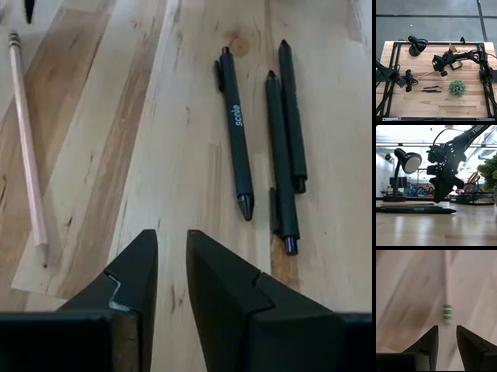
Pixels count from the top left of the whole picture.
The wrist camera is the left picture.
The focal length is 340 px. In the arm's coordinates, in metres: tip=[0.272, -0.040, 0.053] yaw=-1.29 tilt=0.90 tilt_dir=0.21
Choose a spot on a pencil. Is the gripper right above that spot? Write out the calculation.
Pencil: at (29, 145)
Where the gripper would land: (156, 296)
Gap right in the picture: about -0.077 m
Gap up in the picture: about 0.089 m
Picture right, in the arm's axes = (cos(yaw), sin(yaw)) = (cos(-1.29), sin(-1.29)) = (0.277, -0.961)
Picture up, in the arm's axes = (-sin(yaw), cos(yaw)) = (0.961, 0.277)
Move = gap right * picture right + gap up * picture up = -0.077 * (0.277, -0.961) + 0.089 * (0.961, 0.277) = (0.064, 0.099) m
Goal = tip + move = (0.272, -0.040) + (0.064, 0.099) = (0.336, 0.059) m
Length of the move = sqrt(0.064^2 + 0.099^2) = 0.118 m
Lined up (within 0.02 m)? 0.118 >= 0.02, so no
